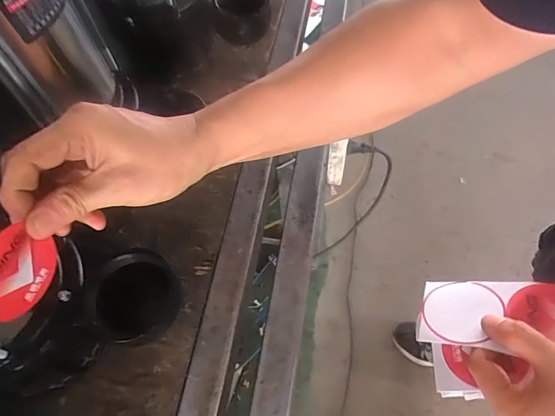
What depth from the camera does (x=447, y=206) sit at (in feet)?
4.684

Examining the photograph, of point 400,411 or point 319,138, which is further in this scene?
point 400,411

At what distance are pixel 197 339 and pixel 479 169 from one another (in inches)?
54.42

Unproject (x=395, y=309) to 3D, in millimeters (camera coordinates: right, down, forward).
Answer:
(374, 319, 1247)

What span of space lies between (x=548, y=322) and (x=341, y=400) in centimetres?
93.3

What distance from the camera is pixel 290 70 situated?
0.319 metres

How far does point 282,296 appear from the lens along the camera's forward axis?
0.416 meters

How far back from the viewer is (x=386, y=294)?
126.5 cm

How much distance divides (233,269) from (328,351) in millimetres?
868

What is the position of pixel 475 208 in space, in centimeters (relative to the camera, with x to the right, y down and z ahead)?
(73.5, 0.2, 144.4)

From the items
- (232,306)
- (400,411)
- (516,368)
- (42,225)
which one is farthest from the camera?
(400,411)

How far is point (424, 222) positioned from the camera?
139.9 cm

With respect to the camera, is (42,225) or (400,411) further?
(400,411)

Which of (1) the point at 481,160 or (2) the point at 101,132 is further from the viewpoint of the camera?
(1) the point at 481,160

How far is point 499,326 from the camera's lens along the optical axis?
0.309m

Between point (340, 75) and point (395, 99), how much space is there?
5.2 centimetres

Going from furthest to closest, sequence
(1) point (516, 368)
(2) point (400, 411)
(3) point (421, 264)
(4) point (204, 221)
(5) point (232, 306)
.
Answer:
(3) point (421, 264) → (2) point (400, 411) → (4) point (204, 221) → (5) point (232, 306) → (1) point (516, 368)

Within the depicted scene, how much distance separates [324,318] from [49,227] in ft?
3.465

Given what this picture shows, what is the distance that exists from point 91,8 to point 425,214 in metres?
1.217

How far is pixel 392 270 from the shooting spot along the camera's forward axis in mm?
1308

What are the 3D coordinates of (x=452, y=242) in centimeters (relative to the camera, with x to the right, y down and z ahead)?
(60.7, 11.9, 135.2)

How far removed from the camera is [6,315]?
0.259 m

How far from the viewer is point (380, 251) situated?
1.334m
